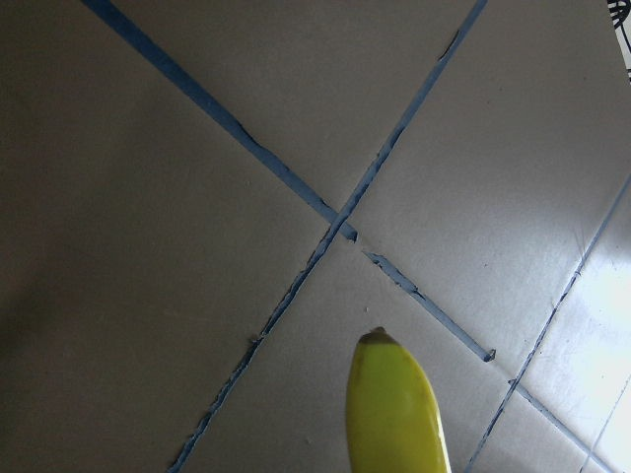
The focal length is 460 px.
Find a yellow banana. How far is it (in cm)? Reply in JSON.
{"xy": [395, 436], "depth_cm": 17.3}
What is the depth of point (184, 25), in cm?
26.0
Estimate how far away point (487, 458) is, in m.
0.601
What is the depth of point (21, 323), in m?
0.248
